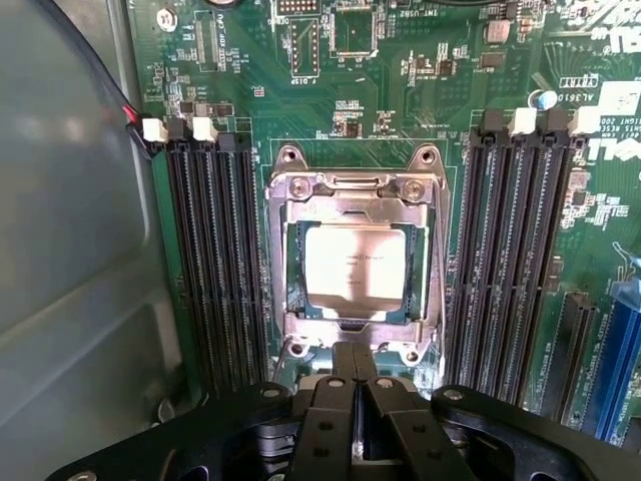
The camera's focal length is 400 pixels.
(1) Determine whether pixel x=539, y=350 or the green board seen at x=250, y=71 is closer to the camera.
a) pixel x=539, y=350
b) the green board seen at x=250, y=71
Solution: b
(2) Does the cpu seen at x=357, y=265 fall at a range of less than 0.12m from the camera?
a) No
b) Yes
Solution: a
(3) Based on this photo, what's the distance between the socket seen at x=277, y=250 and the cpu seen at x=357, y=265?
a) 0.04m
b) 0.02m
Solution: a
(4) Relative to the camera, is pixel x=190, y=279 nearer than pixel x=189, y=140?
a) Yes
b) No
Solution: b
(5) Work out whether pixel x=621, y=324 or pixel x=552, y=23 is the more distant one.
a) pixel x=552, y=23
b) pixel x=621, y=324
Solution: b
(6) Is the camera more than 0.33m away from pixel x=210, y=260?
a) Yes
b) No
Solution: b
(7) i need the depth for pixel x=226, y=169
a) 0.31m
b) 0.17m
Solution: b
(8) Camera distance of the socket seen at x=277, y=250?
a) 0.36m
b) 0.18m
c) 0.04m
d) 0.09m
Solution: b
